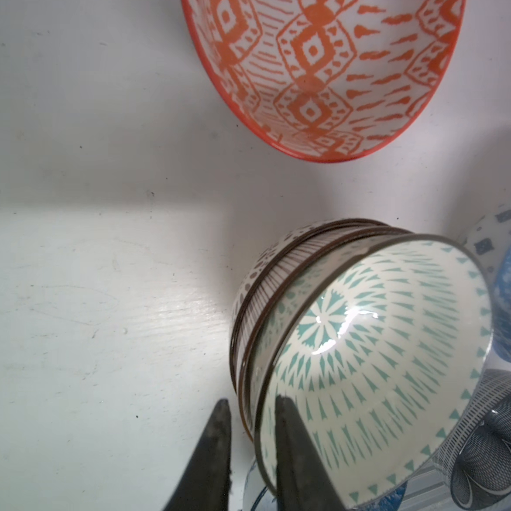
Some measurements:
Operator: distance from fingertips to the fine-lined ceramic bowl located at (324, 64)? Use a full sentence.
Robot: The gap between the jaw tips and the fine-lined ceramic bowl located at (324, 64) is about 15.7 centimeters.
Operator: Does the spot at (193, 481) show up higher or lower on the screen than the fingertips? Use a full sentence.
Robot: The spot at (193, 481) is lower in the photo.
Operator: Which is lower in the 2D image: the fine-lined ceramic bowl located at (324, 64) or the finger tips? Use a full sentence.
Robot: In the 2D image, the finger tips appear lower than the fine-lined ceramic bowl located at (324, 64).
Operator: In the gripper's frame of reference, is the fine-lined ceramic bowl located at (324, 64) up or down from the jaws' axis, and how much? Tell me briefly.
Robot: Shift 9.8 centimeters up.
